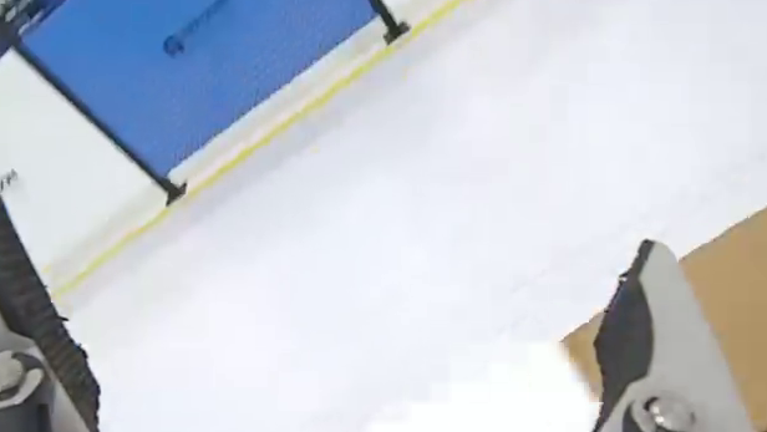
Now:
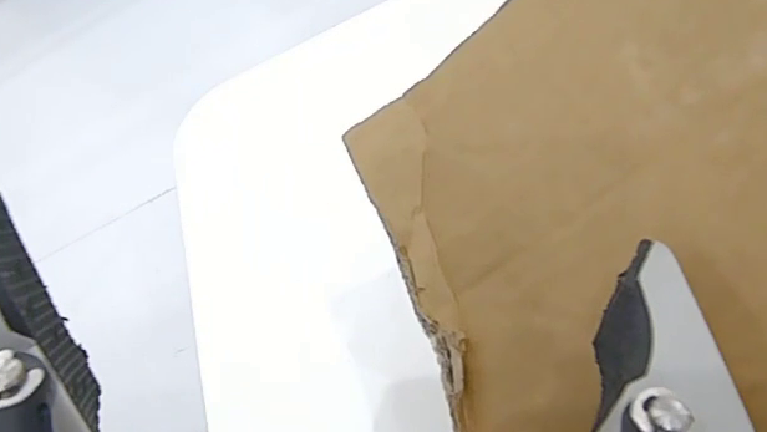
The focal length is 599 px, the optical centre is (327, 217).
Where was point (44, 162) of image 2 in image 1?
[223, 379]
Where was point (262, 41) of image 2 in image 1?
[413, 264]
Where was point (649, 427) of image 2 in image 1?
on the gripper
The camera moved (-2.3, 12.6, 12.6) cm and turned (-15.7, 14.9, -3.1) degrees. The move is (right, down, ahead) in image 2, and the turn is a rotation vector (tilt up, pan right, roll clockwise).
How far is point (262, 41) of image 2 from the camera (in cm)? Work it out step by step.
Same point in image 1: (413, 264)
Lens distortion: small
Without the rotation = (413, 264) rotated by (15.7, -14.9, 3.1) degrees = (257, 98)
Parallax in y = 98 - 41 = 57 px
Pixels from centre = 98 - 217 = -119 px
Depth = (focal length * move down - pixels from centre * move ahead) / parallax = (599 * 12.6 - (-119) * 12.6) / 57 = (7547.4 - (-1499.4)) / 57 = 9046.8 / 57 = 158.7 cm
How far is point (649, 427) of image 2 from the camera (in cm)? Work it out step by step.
Same point in image 1: it moves with the camera, so can't triangulate
Depth: about 7.9 cm
